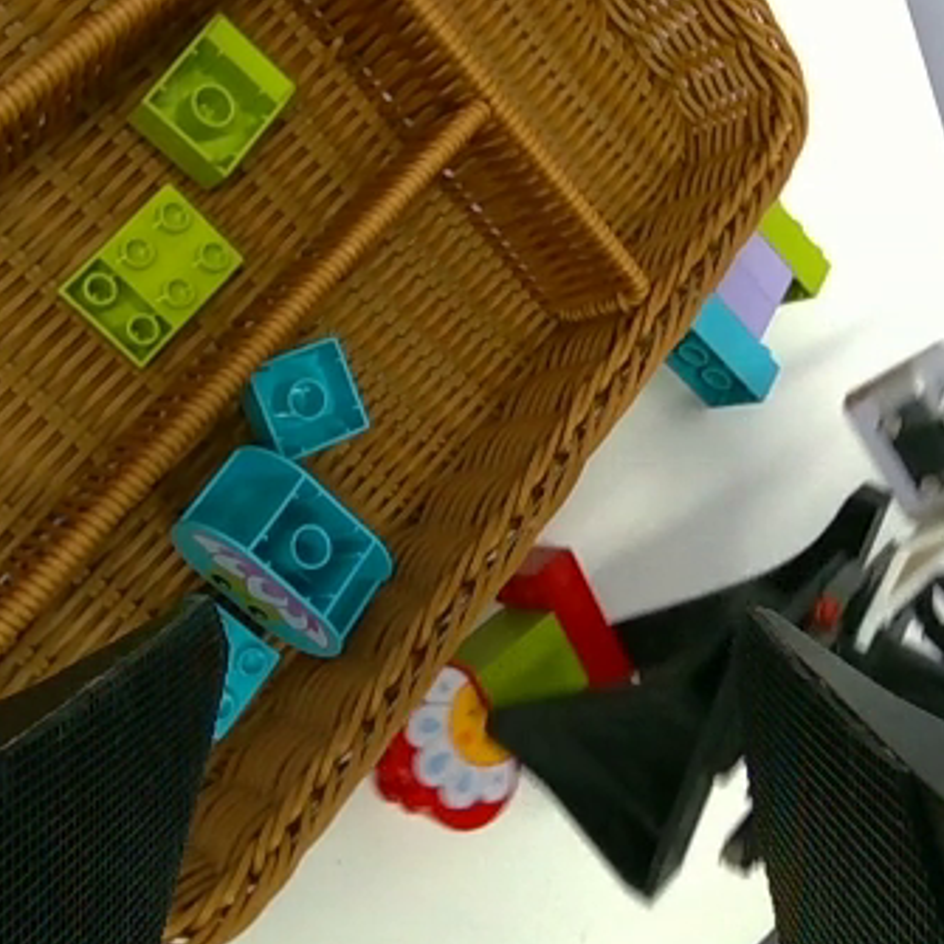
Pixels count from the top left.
In reality, the yellow-green lego @ [167, 260] is 3 cm wide.
Relative to the camera, the cyan lego @ [725, 364] sits at a depth of 45 cm.
The camera sees the yellow-green lego @ [167, 260] at a depth of 33 cm.
